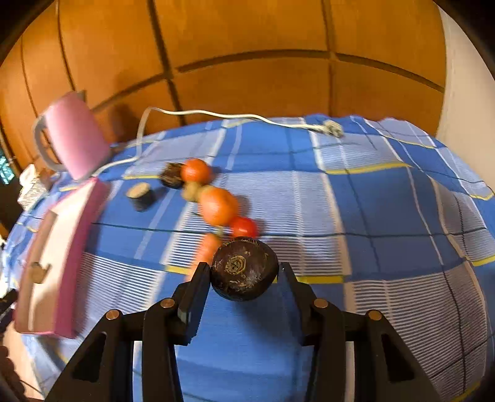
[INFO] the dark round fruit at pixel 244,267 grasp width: 3.9 cm.
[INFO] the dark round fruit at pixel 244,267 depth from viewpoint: 10.8 cm.
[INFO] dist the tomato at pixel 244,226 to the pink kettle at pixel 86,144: 45.4 cm.
